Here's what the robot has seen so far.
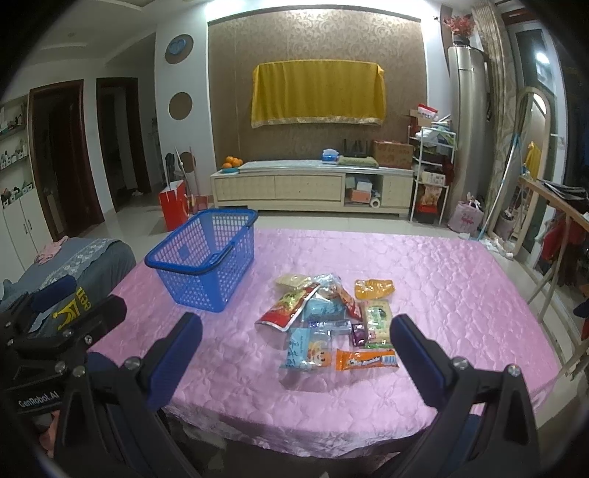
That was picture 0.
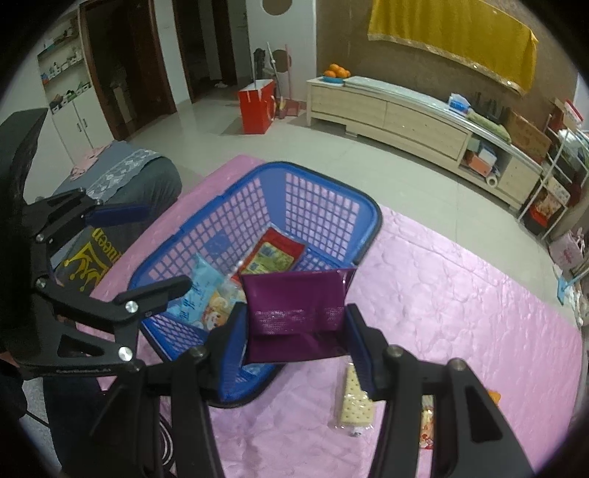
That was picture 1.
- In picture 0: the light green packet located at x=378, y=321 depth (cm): 37.4
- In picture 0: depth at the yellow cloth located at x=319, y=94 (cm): 158.5
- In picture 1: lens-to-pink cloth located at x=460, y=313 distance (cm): 28.4
